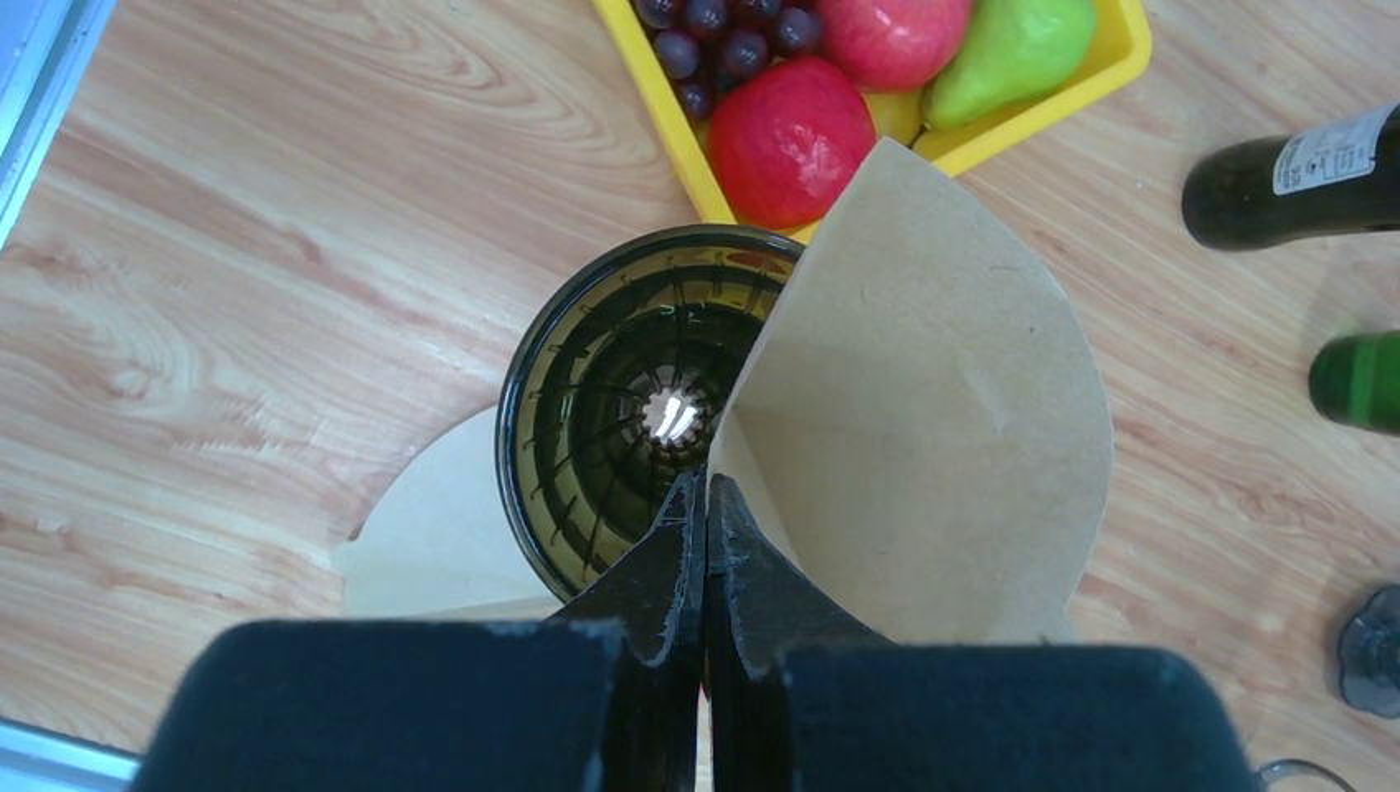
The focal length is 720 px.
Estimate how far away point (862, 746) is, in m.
0.03
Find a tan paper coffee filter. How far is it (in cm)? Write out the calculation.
Location: (917, 438)
Edge pixels: (775, 312), (1097, 526)
Size in the image = √((1097 − 775)² + (526 − 312)²) = 387 px
Physical size ≈ 8.3 cm
Distance = focal length × physical size ÷ size in the image = 720 × 8.3 ÷ 387 = 15.4 cm
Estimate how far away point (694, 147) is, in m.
0.31
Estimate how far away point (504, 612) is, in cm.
37.3
